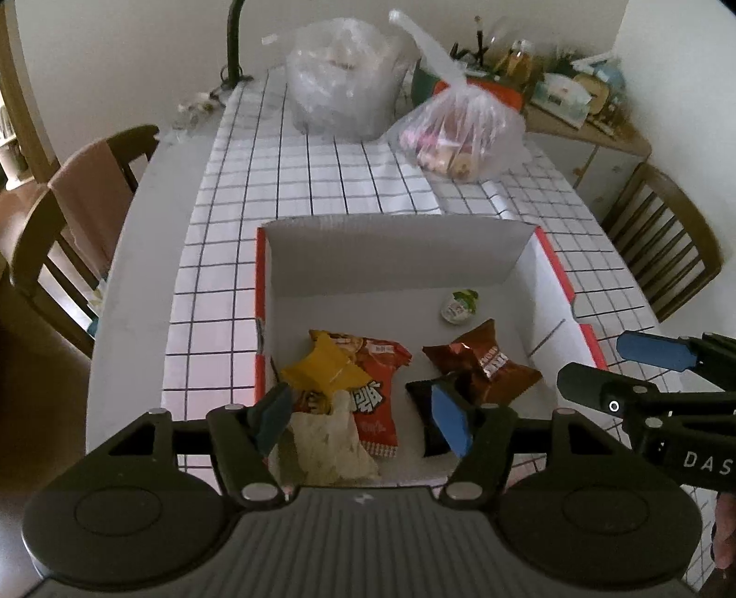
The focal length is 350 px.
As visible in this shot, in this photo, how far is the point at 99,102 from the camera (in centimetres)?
60.8

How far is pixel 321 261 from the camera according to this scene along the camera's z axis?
0.329 m

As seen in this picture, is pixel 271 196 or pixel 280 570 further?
pixel 271 196

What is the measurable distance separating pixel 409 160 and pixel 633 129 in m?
0.982

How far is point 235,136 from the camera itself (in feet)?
1.798

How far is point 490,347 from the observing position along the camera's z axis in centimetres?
30.1

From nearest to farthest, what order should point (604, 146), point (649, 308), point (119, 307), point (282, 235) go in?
point (282, 235)
point (119, 307)
point (649, 308)
point (604, 146)

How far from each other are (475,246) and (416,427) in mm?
190

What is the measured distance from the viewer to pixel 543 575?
3.4 centimetres

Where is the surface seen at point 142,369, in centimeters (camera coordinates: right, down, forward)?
(-23.2, 7.2, 30.0)

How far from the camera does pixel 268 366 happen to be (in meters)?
0.237

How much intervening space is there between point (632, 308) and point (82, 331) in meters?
0.981

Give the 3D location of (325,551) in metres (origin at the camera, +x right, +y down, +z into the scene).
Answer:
(-0.007, 0.039, 0.044)

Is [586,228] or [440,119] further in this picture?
[586,228]

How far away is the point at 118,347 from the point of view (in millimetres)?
309

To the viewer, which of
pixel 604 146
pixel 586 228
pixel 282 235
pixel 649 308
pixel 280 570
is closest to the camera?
pixel 280 570

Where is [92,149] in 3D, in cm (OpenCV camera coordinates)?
(-52.0, -28.8, 45.7)

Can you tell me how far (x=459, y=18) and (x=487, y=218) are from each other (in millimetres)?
767

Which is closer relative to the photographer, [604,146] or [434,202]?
[434,202]

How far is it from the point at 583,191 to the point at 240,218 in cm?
100.5

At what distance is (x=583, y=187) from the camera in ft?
2.939

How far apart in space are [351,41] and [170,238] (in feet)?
1.389

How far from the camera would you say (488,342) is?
310 millimetres
